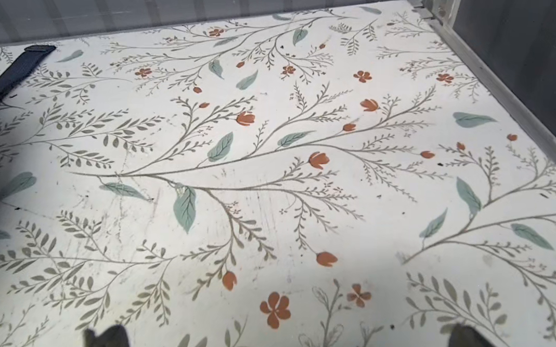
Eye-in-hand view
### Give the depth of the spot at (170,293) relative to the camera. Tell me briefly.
The depth is 20.5 cm.

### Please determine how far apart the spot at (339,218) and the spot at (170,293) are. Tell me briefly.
Straight line: 10.8 cm.

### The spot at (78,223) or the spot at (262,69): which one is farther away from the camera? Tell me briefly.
The spot at (262,69), it's more distant.

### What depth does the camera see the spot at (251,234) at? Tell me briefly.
22.5 cm from the camera.

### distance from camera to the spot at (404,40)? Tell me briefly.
It's roughly 35.2 cm from the lens.

